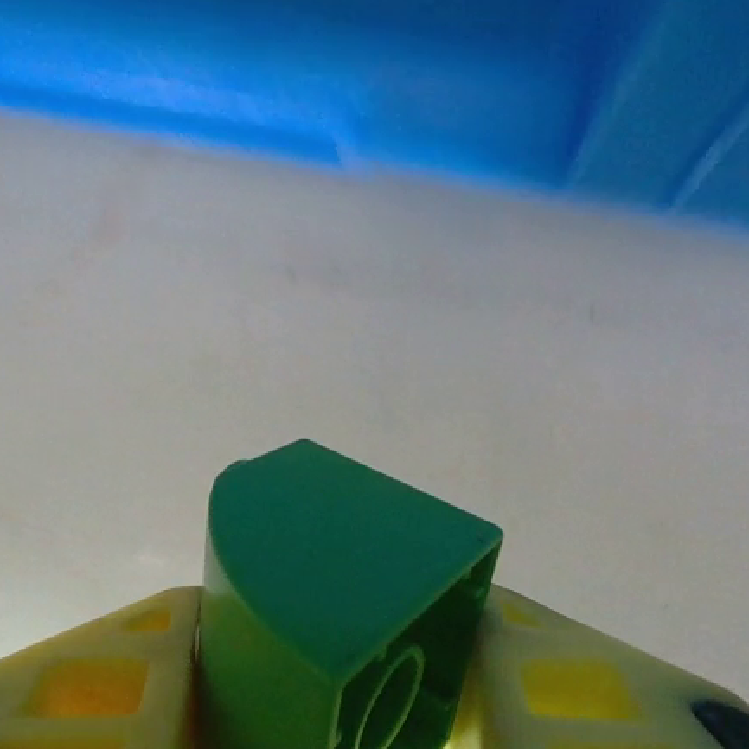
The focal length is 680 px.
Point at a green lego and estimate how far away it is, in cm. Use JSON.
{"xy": [348, 580], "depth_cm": 6.8}
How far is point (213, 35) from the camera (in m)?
0.088
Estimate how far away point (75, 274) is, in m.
0.157
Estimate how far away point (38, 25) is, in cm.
9.1
